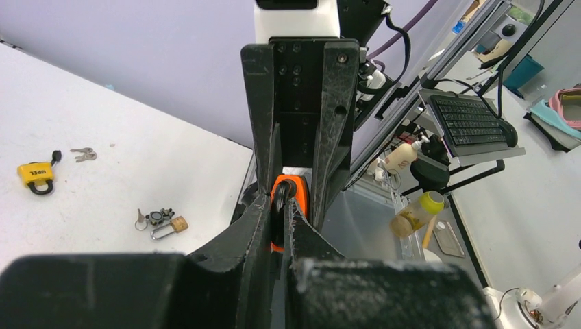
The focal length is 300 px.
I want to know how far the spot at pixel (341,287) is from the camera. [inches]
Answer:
~1.2 in
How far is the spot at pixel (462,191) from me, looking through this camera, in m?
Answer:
~2.706 m
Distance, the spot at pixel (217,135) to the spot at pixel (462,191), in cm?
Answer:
~259.5 cm
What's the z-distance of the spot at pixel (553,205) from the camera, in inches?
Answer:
~76.8 in
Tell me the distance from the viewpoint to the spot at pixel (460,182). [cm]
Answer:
~168.9 cm
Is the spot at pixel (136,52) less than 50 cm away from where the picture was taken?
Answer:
no
